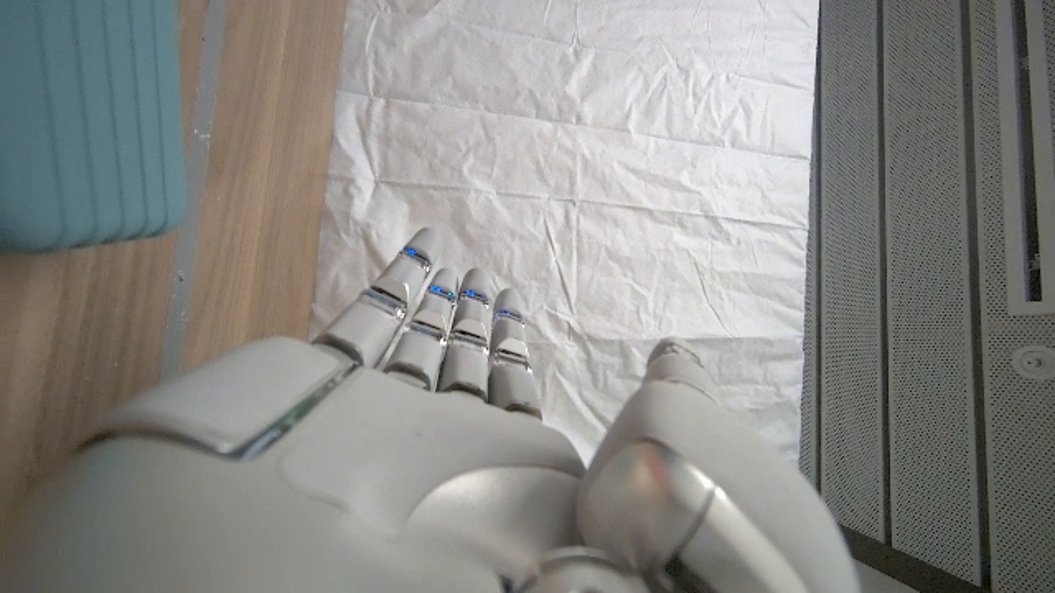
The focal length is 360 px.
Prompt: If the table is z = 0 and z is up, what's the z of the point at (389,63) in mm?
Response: approx. 61 millimetres

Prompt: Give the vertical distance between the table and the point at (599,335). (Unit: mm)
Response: approx. 411 millimetres

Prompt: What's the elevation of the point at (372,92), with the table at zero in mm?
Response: approx. 44 millimetres

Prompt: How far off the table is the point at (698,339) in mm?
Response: approx. 595 millimetres

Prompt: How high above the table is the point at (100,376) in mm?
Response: approx. 0 millimetres

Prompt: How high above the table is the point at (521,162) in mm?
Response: approx. 262 millimetres

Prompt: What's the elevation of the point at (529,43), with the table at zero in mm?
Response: approx. 260 millimetres

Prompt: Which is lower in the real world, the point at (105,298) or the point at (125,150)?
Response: the point at (105,298)

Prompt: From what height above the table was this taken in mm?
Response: approx. 145 millimetres

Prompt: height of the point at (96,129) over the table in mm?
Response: approx. 48 millimetres

